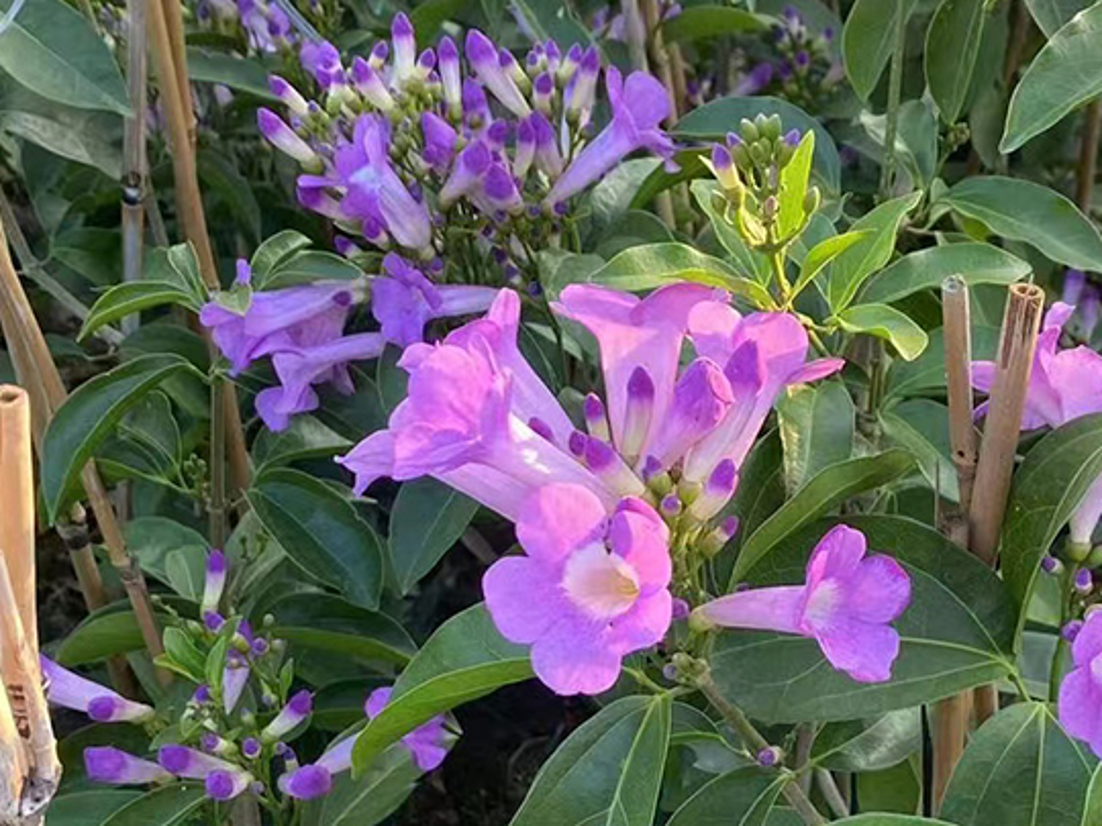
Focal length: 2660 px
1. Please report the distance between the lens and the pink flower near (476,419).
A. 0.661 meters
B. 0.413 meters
A
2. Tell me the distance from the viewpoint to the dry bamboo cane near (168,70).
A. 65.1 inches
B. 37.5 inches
B
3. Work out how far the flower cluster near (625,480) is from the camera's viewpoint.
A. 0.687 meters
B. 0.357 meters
A
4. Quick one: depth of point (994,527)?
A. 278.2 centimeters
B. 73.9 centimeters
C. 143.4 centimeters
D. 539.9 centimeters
B
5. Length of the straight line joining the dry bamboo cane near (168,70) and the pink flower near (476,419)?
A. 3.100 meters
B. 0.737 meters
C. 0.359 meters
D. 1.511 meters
C
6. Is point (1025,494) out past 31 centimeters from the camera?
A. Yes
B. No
A
